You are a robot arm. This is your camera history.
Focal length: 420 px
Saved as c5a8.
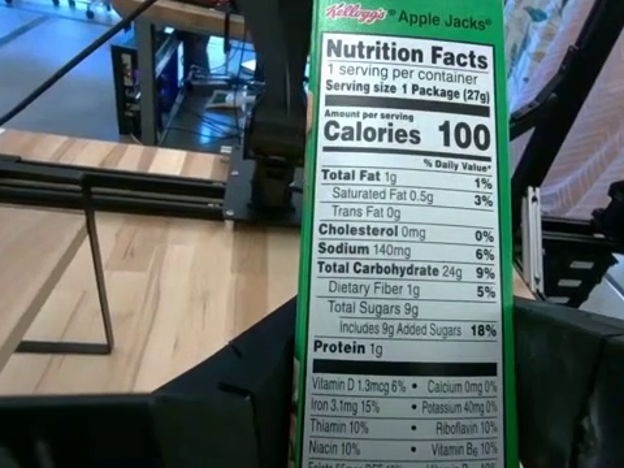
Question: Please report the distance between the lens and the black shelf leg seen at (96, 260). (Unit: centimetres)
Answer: 33.0cm

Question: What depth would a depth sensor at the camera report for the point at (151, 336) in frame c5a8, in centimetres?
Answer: 41.8cm

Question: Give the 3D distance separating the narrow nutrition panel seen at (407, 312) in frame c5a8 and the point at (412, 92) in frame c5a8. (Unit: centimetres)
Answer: 4.5cm

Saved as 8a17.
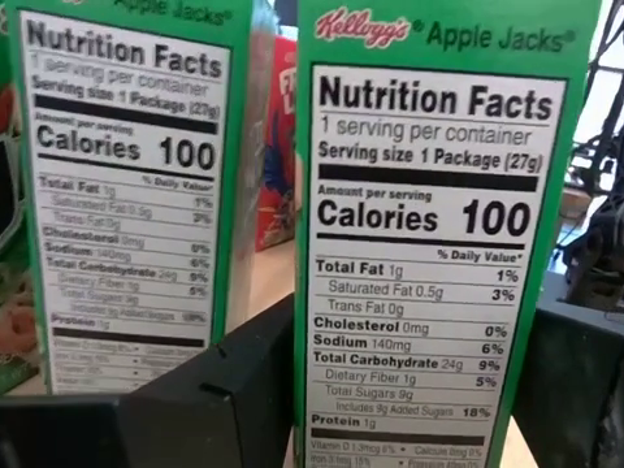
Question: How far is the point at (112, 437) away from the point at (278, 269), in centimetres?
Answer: 21.1cm

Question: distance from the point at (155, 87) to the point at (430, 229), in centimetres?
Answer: 5.9cm

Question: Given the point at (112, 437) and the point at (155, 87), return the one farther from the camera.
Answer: The point at (155, 87)

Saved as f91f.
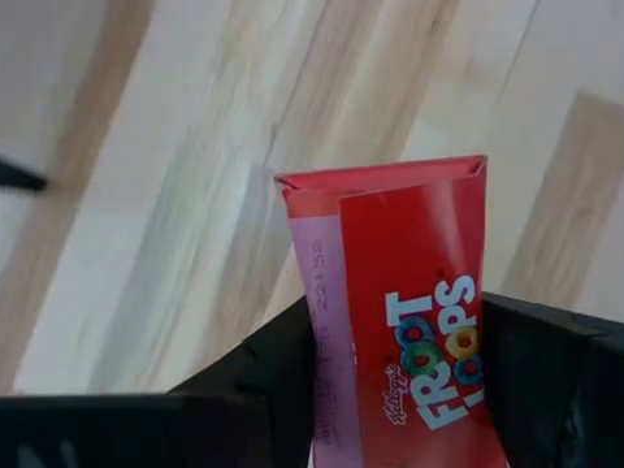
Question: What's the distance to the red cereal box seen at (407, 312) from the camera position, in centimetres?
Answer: 7.9cm

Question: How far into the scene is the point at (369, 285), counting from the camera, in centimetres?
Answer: 7.9cm

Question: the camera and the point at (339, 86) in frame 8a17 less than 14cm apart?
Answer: Yes

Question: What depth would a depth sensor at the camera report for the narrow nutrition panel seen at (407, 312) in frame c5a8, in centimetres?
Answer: 7.8cm

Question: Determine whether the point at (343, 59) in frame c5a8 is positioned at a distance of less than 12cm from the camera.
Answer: Yes

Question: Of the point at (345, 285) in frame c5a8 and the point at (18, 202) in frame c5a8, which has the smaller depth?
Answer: The point at (345, 285) in frame c5a8

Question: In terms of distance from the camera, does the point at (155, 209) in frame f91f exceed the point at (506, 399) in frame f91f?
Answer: Yes

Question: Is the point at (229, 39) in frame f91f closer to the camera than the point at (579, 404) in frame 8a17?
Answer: No

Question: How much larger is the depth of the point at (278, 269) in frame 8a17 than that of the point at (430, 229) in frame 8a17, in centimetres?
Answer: 18.3cm

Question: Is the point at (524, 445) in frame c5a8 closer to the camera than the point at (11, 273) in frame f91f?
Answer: Yes

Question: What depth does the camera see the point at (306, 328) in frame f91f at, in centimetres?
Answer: 8.1cm

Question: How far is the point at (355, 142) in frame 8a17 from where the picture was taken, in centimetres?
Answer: 6.2cm

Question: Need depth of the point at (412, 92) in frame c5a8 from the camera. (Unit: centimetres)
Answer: 8.7cm

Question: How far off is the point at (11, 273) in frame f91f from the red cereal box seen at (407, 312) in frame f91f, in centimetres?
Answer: 28.4cm

